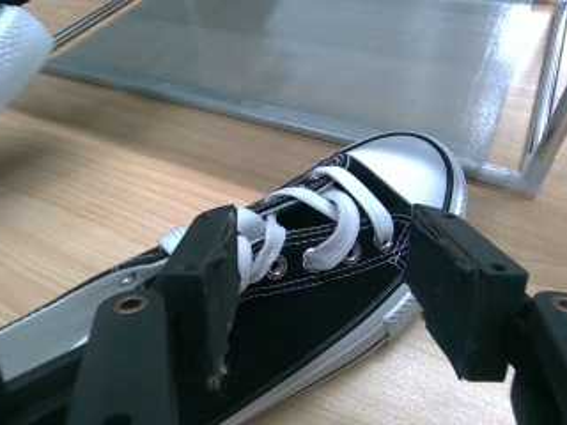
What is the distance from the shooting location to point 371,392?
17.1 centimetres

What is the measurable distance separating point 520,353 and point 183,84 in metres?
0.336

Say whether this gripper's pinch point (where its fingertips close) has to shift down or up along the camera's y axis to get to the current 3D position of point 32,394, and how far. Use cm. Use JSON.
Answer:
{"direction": "down", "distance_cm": 2.2}

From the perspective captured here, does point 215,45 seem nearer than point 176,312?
No

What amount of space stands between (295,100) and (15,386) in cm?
28.2

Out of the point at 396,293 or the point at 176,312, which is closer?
the point at 176,312

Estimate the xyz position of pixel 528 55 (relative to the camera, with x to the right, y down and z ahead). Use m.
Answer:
(0.201, -0.129, 0.310)

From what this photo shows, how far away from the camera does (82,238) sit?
0.812 ft

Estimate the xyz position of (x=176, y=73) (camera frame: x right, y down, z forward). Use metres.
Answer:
(-0.099, -0.129, 0.357)

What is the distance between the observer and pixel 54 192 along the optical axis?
0.912ft

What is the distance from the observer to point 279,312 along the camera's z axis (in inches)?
5.95

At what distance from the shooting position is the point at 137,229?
0.809 ft

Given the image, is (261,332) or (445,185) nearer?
(261,332)

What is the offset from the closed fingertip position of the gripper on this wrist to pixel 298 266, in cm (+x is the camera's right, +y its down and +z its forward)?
(-0.5, 1.5, 4.1)

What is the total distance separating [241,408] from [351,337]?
0.051 m

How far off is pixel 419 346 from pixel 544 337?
0.422ft

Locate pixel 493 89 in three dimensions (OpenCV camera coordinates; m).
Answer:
(0.160, -0.094, 0.289)

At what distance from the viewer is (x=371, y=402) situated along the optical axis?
16.8cm

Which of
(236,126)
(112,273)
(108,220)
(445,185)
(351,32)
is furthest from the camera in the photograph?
(351,32)

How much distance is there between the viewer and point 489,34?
0.335 meters

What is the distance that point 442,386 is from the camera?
6.63 inches

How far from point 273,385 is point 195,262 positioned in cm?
9.7

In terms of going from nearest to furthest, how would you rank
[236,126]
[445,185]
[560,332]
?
1. [560,332]
2. [445,185]
3. [236,126]

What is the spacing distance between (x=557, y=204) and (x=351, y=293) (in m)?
0.149

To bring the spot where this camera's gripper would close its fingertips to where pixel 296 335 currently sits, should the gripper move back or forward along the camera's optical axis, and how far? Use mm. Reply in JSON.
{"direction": "forward", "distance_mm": 40}

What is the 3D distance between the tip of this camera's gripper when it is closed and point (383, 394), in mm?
100

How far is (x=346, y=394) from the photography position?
17.2 centimetres
